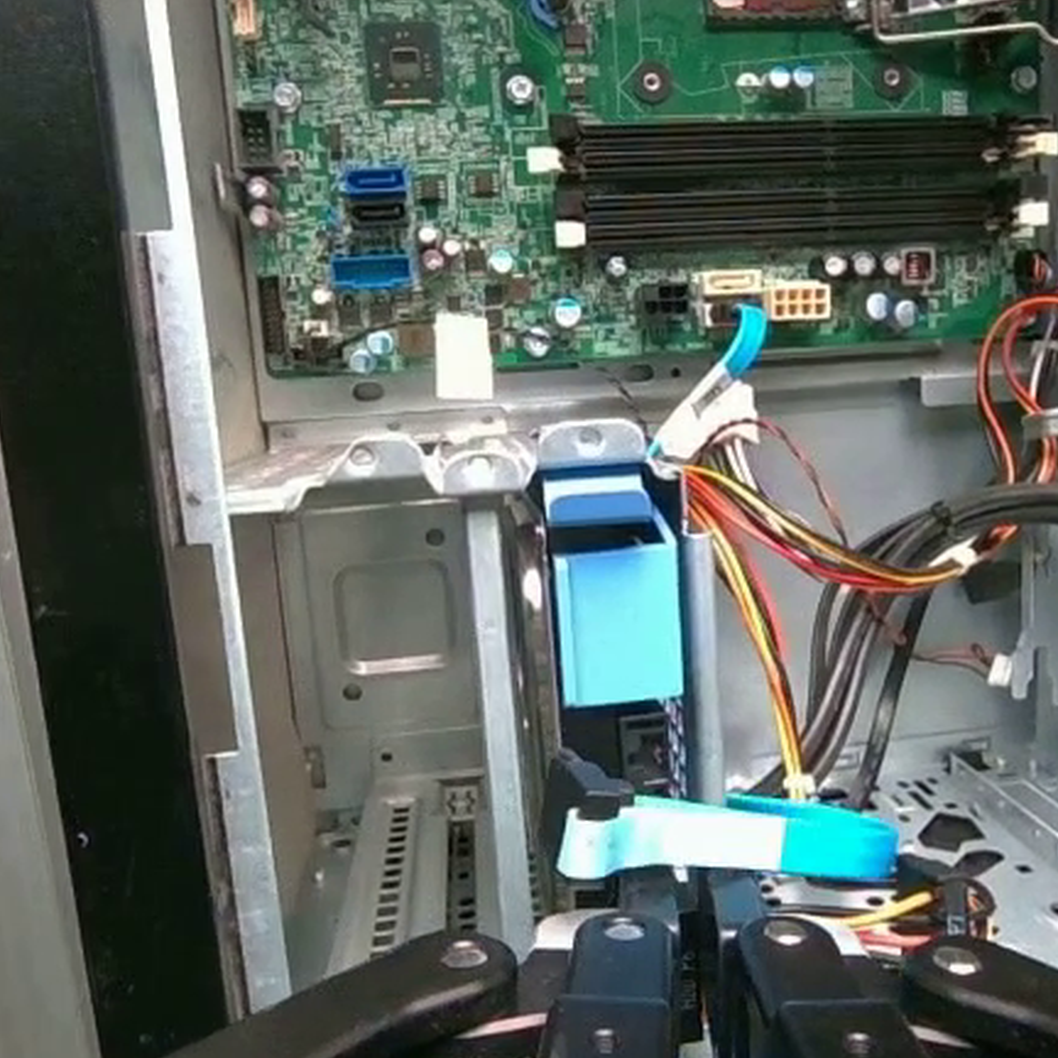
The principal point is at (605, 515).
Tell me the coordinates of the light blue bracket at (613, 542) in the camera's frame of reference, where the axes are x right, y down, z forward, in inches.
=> (0.1, 0.2, 6.5)
